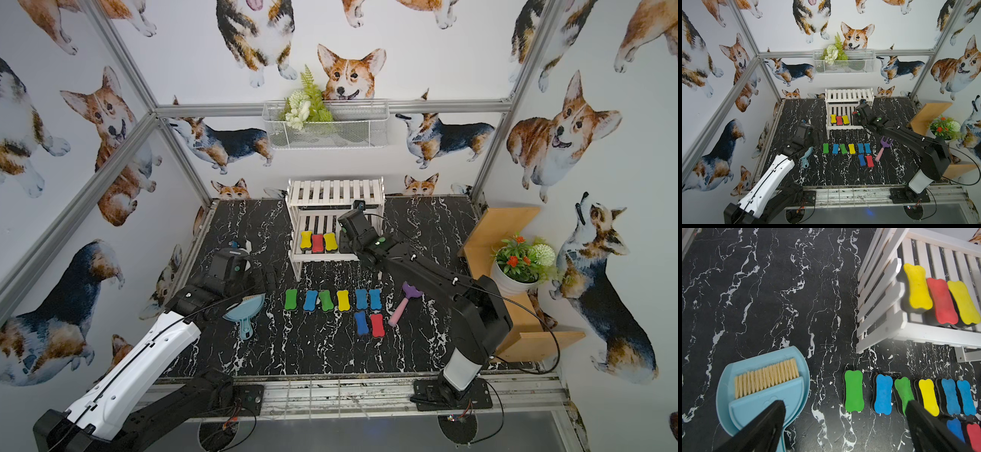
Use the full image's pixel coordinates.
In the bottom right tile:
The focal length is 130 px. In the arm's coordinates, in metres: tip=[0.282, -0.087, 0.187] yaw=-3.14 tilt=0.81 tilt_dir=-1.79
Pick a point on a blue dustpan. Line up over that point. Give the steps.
Blue dustpan: pixel (762, 393)
Where the gripper would land: (826, 390)
Gap right in the image ≈ -0.111 m
Gap up in the image ≈ -0.002 m
Image right, in the arm's axes = (cos(yaw), sin(yaw)) = (cos(-3.14), sin(-3.14)) = (-1.000, -0.002)
Image up, in the arm's axes = (-sin(yaw), cos(yaw)) = (0.002, -1.000)
Move = gap right * image right + gap up * image up = -0.111 * (-1.000, -0.002) + (-0.002) * (0.002, -1.000) = (0.111, 0.002) m
Target = tip + move = (0.282, -0.087) + (0.111, 0.002) = (0.393, -0.085) m
Distance to move = sqrt(0.111^2 + 0.002^2) = 0.111 m
Lined up to begin with (within 0.02 m)? 0.111 >= 0.02, so no
